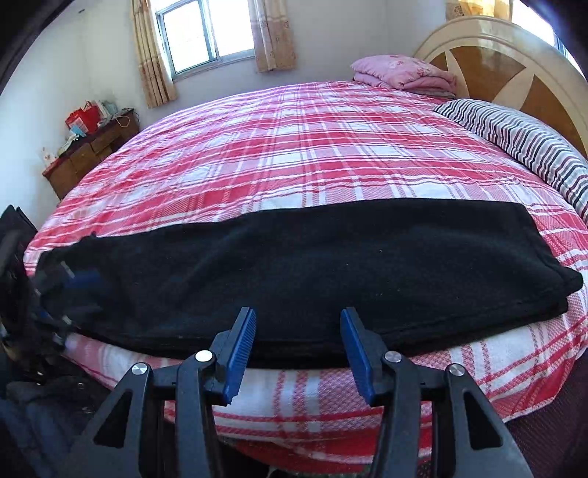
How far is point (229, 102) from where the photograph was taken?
0.967 metres

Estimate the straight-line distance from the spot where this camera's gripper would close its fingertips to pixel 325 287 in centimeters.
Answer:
2.9

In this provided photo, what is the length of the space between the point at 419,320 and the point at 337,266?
0.068 meters

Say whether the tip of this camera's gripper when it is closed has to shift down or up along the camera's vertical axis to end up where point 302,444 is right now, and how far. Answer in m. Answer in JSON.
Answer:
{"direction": "down", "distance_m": 0.074}

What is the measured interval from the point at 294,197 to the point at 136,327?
21.2 cm

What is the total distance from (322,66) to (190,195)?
217.3 cm

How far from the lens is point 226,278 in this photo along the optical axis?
0.583 ft

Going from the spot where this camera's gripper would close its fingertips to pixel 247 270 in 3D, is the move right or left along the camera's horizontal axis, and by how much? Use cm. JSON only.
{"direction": "left", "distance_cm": 4.0}

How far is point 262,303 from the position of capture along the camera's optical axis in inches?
5.99

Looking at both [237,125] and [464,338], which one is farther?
[237,125]

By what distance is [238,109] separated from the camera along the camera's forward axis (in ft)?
2.469

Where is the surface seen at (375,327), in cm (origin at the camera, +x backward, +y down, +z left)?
(-12.2, 4.3, -4.7)

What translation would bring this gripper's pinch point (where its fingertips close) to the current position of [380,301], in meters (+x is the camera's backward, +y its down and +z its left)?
(-0.002, -0.007, -0.051)

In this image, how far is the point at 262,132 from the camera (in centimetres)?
46.8

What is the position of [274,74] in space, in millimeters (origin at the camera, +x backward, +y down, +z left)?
(-1683, -1744, 213)

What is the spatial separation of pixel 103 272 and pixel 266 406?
28.4 centimetres

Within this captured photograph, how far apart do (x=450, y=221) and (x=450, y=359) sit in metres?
0.116

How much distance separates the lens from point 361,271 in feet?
0.491

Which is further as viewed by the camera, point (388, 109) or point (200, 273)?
point (388, 109)

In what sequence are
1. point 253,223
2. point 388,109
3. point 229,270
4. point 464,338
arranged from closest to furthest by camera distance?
point 464,338 → point 229,270 → point 253,223 → point 388,109

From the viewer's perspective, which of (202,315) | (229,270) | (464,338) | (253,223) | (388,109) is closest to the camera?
(464,338)

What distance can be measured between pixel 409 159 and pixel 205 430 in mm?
378

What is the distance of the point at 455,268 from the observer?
13.0cm

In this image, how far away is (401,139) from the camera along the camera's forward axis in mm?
376

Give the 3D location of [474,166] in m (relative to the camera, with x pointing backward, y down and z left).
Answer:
(-0.261, -0.141, -0.290)

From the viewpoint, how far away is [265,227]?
199mm

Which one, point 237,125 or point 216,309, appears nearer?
point 216,309
